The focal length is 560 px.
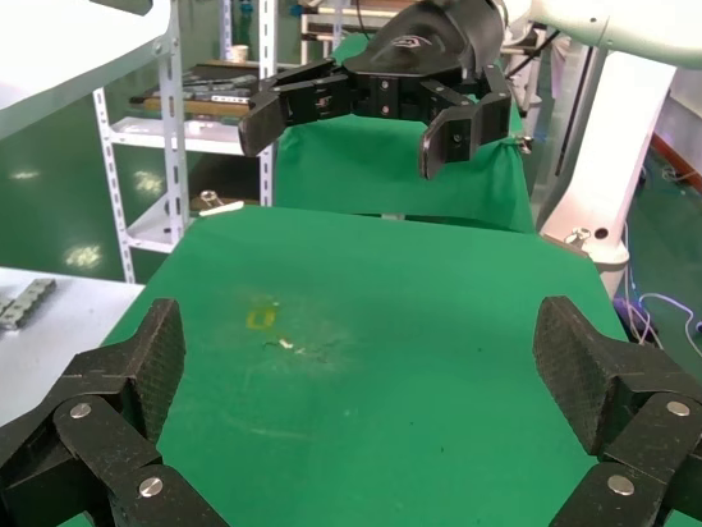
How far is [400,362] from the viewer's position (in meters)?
0.610

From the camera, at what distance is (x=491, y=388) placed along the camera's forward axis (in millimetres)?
591

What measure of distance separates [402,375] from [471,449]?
109 millimetres

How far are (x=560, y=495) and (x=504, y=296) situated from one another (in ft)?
0.961

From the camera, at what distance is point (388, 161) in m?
1.323

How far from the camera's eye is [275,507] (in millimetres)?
451

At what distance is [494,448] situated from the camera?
20.66 inches

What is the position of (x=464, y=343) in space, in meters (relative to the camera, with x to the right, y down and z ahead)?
(0.130, 0.093, 0.647)

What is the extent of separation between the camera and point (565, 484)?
0.498 m

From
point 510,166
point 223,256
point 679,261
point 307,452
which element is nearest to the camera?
point 307,452

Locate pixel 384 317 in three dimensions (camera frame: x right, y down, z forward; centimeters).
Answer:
(3.9, 6.6, 67.3)

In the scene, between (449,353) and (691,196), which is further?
(691,196)

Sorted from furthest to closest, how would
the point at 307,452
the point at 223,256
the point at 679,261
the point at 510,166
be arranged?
the point at 679,261 → the point at 510,166 → the point at 223,256 → the point at 307,452

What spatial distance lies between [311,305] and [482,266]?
0.259 metres

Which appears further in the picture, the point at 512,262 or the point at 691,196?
the point at 691,196

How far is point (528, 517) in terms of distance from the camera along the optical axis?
1.533ft

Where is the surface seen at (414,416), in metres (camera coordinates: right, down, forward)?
(0.062, 0.151, 0.549)

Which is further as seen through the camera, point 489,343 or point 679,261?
point 679,261

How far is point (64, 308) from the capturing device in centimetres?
78.5

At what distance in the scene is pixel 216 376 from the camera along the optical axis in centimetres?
56.6

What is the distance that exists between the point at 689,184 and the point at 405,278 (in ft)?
10.738

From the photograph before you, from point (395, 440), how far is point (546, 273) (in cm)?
38.3

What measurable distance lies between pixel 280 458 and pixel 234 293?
25.3 centimetres
